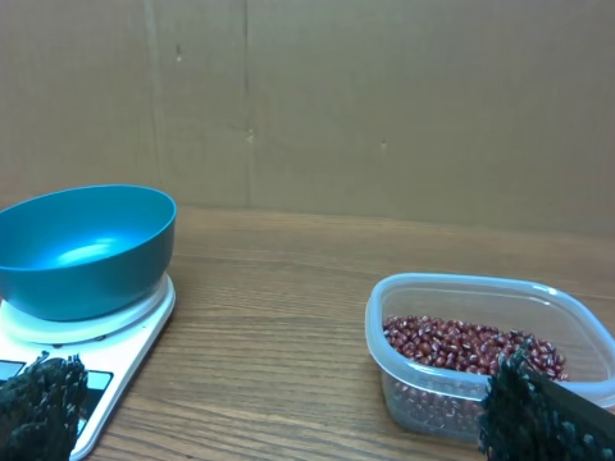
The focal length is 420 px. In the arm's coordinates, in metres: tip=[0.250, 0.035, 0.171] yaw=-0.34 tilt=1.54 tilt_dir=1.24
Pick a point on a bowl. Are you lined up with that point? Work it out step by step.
Bowl: at (81, 231)
Spot straight below the gripper: below the image
Offset right in the image ~ -0.219 m
Offset up in the image ~ 0.314 m
Image right, in the arm's axes = (cos(yaw), sin(yaw)) = (cos(-0.34), sin(-0.34)) = (0.943, -0.333)
Image up, in the arm's axes = (-sin(yaw), cos(yaw)) = (0.333, 0.943)
Move = offset right * image right + offset up * image up = -0.219 * (0.943, -0.333) + 0.314 * (0.333, 0.943) = (-0.102, 0.369) m
Target = tip + move = (0.250, 0.035) + (-0.102, 0.369) = (0.148, 0.404) m
Length of the move = sqrt((-0.102)**2 + 0.369**2) = 0.383 m
Lined up (within 0.02 m)? 0.383 >= 0.02, so no
